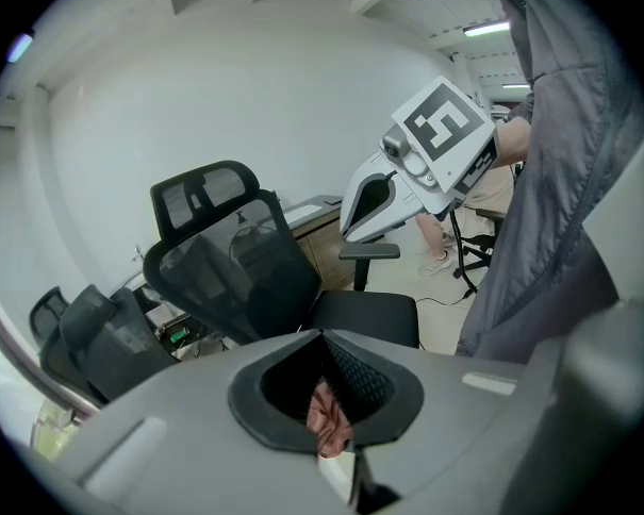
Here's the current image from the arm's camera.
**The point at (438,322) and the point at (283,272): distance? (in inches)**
39.5 in

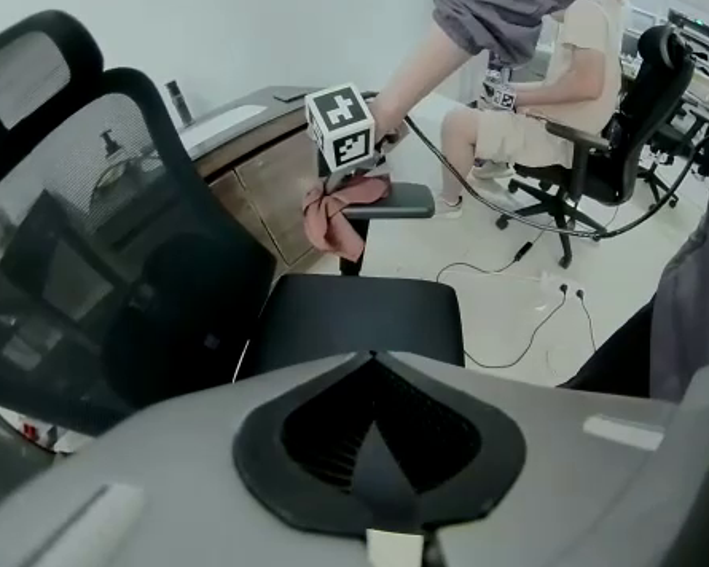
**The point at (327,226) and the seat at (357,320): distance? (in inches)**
8.2 in

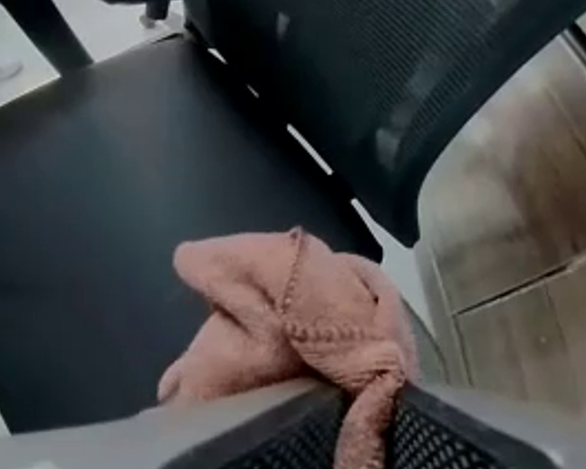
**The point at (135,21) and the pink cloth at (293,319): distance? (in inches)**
58.3 in

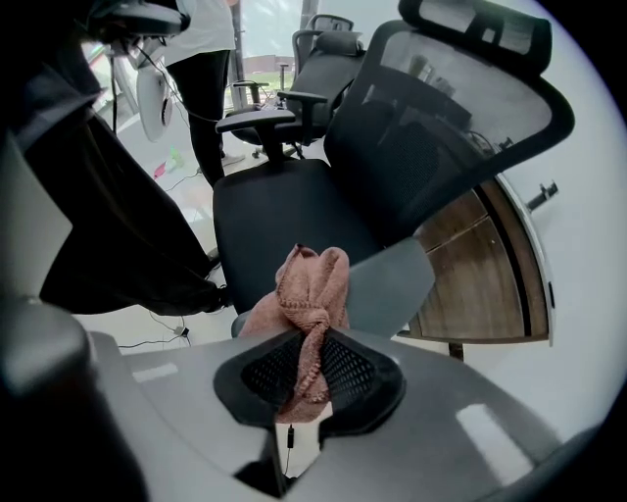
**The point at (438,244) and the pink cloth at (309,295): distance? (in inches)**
23.5 in

